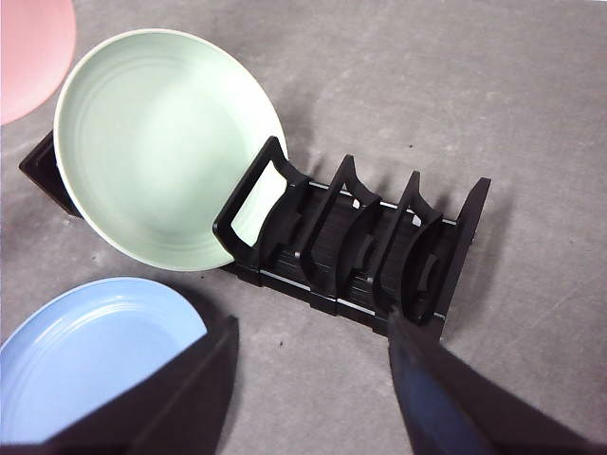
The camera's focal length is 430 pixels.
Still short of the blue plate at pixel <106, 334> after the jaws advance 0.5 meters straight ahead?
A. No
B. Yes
A
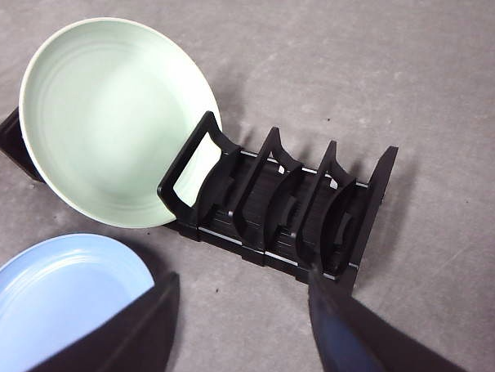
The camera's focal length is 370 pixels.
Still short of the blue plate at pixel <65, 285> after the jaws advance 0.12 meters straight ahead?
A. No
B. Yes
B
